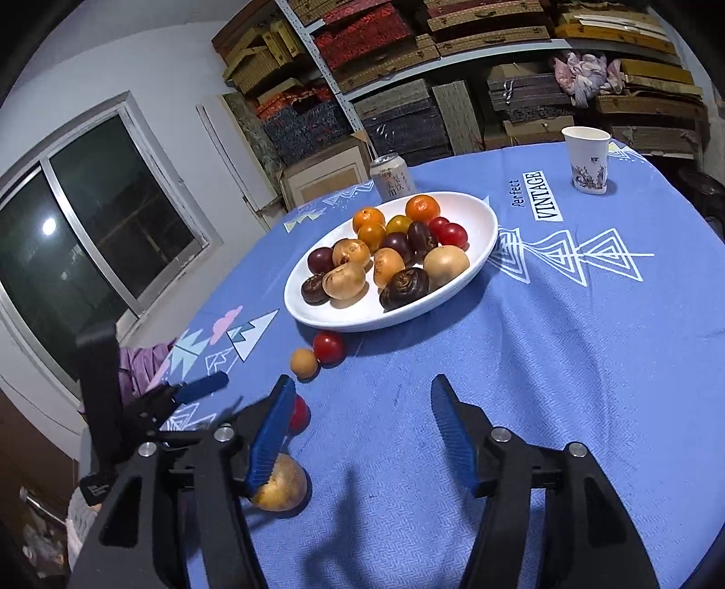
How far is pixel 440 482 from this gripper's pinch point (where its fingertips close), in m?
0.082

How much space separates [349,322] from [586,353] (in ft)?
0.608

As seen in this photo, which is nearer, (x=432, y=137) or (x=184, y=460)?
(x=184, y=460)

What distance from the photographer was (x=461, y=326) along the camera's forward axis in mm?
223

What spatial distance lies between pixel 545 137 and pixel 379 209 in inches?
44.15

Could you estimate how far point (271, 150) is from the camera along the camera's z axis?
5.123 ft

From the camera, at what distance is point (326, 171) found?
4.603 ft

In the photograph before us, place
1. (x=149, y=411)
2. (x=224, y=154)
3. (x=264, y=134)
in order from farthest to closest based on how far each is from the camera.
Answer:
(x=264, y=134) > (x=224, y=154) > (x=149, y=411)

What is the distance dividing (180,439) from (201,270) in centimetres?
142.0

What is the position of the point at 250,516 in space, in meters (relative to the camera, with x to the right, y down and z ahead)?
(-0.093, 0.167, 0.166)

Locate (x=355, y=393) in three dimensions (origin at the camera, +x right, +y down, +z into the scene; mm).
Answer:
(-8, 69, 223)

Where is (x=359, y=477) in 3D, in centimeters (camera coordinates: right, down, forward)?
(-0.4, 11.5, 16.6)

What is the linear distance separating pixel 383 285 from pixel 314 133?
156.6 centimetres

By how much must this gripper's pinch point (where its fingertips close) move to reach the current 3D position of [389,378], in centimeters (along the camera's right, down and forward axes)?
(1.9, 1.9, 9.1)

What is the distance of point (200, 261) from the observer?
4.247 feet

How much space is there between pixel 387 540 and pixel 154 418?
197mm

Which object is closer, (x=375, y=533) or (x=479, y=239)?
(x=375, y=533)

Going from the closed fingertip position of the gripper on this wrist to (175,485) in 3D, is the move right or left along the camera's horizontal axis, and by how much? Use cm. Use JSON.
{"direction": "left", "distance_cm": 5.9}

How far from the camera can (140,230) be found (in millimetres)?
1067

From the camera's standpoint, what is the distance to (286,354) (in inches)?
11.84

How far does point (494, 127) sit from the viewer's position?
1079mm

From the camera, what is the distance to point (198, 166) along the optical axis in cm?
120.5

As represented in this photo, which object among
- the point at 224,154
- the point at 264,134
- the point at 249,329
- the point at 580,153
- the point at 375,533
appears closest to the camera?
the point at 375,533

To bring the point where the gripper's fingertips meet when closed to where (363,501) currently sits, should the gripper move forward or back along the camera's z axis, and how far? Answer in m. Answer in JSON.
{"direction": "forward", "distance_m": 0.022}

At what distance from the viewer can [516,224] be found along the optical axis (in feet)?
0.945

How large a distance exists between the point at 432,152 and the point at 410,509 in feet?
4.818

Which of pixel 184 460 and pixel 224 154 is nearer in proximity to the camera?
pixel 184 460
